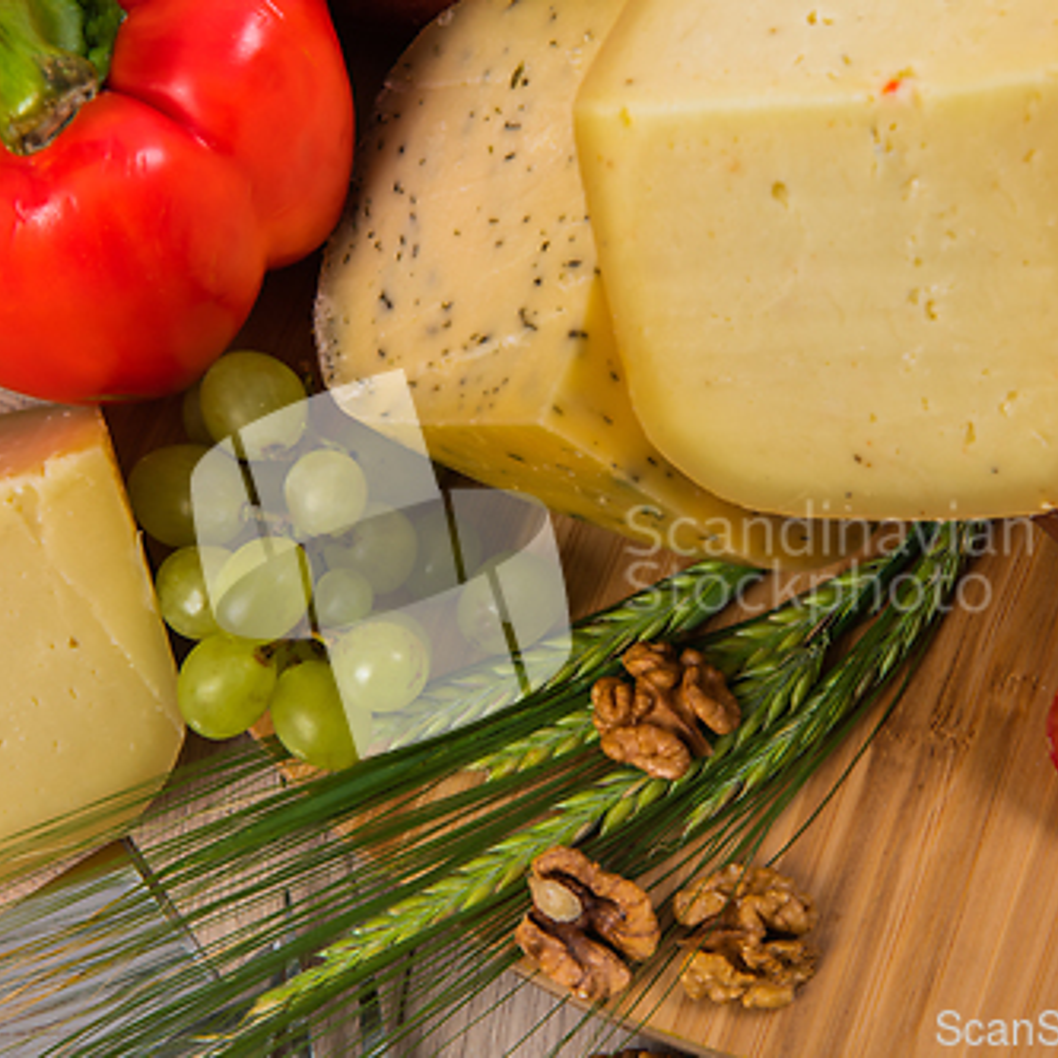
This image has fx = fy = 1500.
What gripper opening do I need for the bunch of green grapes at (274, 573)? Edge to edge, the bunch of green grapes at (274, 573) spans 5.6 cm.
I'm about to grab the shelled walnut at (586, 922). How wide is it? Edge to edge, the shelled walnut at (586, 922) spans 2.8 cm.
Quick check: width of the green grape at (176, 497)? For the green grape at (176, 497), the width is 2.0 cm.
